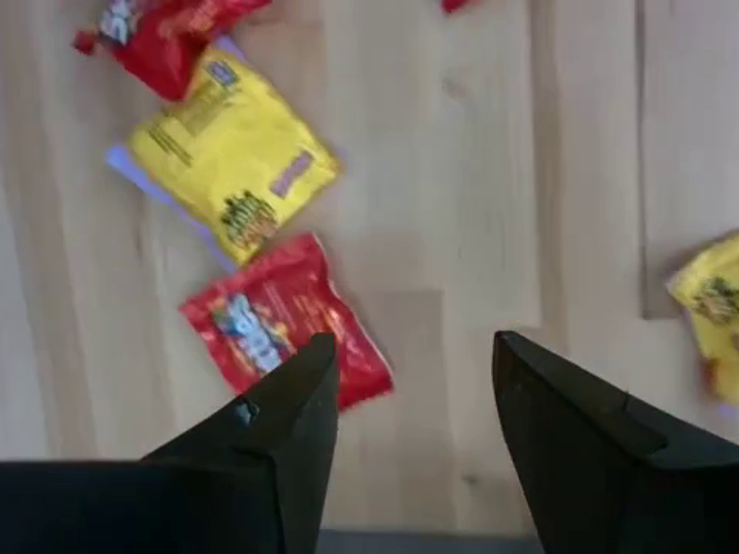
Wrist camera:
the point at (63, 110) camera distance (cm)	23.5
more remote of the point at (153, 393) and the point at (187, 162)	point at (153, 393)
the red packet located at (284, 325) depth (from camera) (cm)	22.8
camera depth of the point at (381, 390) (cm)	22.7
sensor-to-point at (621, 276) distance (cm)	21.8
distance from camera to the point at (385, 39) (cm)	21.5
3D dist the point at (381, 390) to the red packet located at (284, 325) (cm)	5.3
